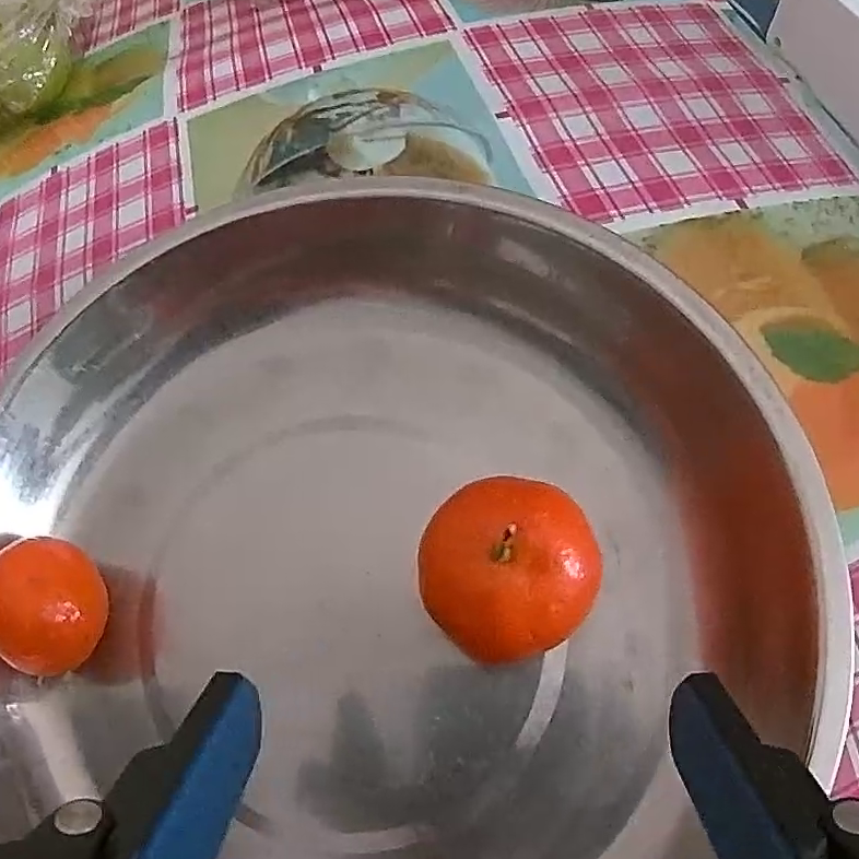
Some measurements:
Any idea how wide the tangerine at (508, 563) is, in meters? Approximately 0.04 meters.
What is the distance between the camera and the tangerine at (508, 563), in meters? About 0.13 meters.
